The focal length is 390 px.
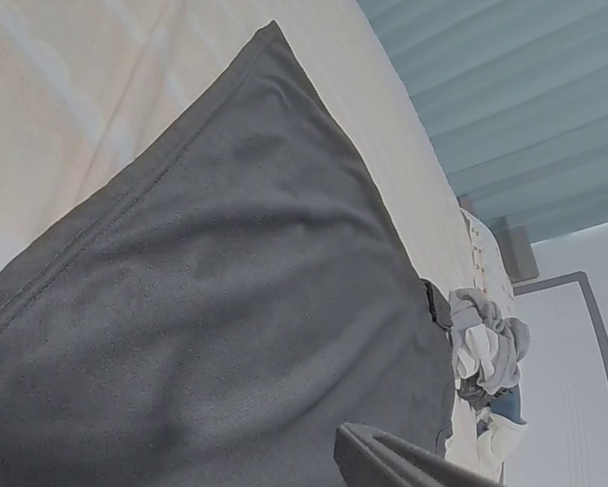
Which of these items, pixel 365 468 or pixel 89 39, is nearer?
pixel 365 468

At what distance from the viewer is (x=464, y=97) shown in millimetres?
1685

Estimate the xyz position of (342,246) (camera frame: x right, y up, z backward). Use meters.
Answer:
(0.034, -0.002, -0.360)

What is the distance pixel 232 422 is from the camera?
181mm

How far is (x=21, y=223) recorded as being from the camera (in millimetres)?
115

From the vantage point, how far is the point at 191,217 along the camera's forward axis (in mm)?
188

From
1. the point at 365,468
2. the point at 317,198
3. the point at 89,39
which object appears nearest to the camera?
the point at 365,468

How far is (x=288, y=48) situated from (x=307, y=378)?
31.0 cm

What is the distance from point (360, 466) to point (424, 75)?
1.819 meters

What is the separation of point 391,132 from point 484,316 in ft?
1.340

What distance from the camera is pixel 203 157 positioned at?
0.212 metres

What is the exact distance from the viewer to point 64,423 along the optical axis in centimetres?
11.0

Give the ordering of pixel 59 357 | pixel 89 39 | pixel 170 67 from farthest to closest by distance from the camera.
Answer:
pixel 170 67 → pixel 89 39 → pixel 59 357

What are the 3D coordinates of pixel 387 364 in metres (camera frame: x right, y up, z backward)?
(0.089, -0.121, -0.403)

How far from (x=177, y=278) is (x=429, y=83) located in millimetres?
1774

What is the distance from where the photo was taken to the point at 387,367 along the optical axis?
404 millimetres

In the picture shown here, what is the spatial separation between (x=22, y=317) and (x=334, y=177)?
322 mm

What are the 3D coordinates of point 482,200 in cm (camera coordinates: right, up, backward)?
(90.7, 20.7, -199.0)

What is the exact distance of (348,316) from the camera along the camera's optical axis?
1.102ft

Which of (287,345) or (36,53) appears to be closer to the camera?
(36,53)

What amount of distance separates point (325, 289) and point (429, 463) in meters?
0.226

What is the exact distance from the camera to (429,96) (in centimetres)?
171.1

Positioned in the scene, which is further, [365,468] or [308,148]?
[308,148]
